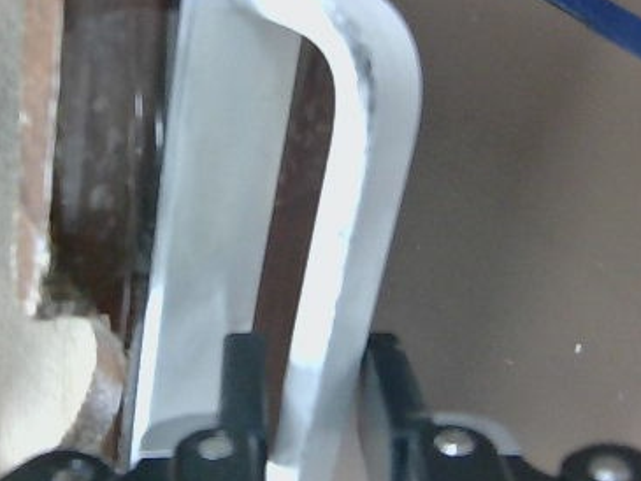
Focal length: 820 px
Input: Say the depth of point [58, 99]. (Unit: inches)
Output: ~4in.
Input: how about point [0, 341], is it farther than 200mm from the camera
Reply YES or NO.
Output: YES.
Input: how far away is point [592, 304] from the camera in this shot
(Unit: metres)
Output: ~0.27m.
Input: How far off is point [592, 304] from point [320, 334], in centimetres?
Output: ~16cm.
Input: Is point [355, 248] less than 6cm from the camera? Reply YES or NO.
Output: NO.
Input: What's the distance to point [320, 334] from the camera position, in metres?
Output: ~0.13m.
